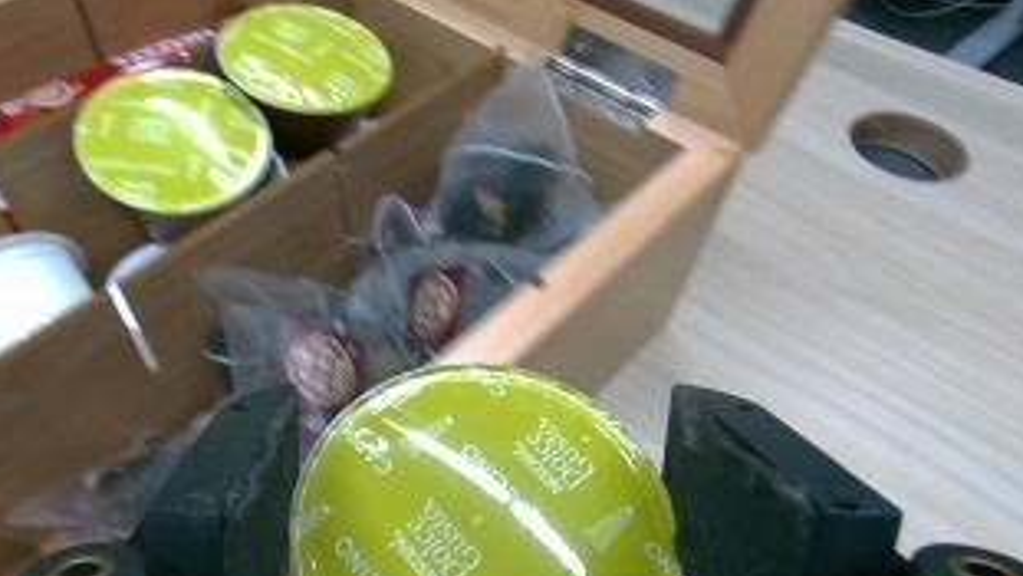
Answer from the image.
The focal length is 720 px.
To fit around the hinge at x=613, y=80, the fingers should spread 0.02 metres.
